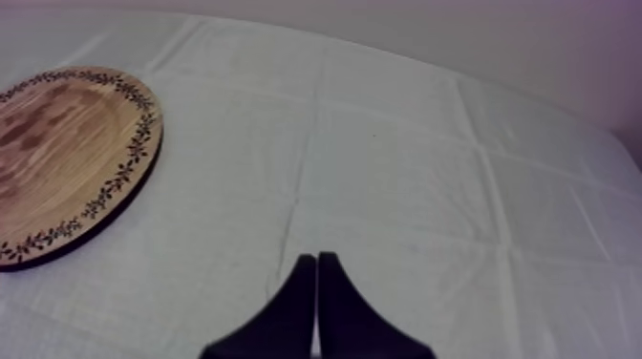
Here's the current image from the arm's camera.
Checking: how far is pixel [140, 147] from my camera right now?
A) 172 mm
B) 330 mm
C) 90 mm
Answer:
B) 330 mm
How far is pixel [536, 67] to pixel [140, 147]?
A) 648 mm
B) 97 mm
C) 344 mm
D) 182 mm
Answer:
A) 648 mm
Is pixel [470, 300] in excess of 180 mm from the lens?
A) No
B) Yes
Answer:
B) Yes
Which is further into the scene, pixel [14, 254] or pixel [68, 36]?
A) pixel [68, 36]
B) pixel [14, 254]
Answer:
A) pixel [68, 36]
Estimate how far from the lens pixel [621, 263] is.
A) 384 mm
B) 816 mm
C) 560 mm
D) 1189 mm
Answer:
A) 384 mm
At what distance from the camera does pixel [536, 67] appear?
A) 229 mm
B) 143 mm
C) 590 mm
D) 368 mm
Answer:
C) 590 mm
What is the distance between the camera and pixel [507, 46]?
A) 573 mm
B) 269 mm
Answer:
A) 573 mm
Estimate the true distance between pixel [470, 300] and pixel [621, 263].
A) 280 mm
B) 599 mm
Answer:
A) 280 mm
